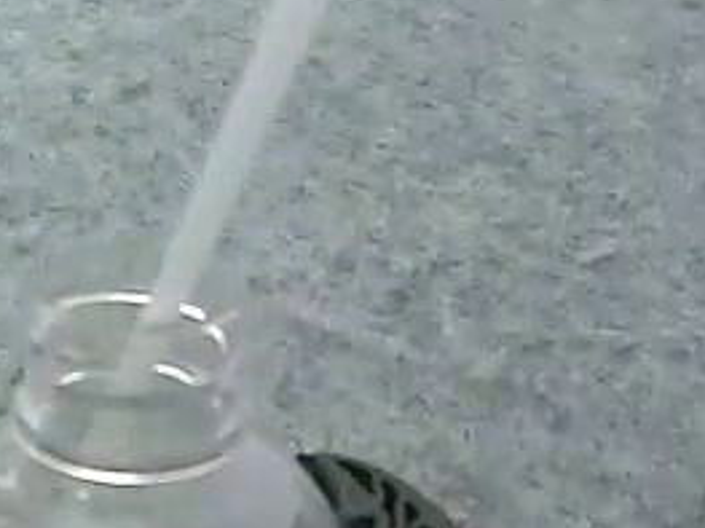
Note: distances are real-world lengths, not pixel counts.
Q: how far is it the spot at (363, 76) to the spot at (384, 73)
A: About 7 mm
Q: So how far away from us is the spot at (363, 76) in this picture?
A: About 359 mm
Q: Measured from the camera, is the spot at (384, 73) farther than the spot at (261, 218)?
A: Yes
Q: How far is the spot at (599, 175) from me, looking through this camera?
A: About 354 mm
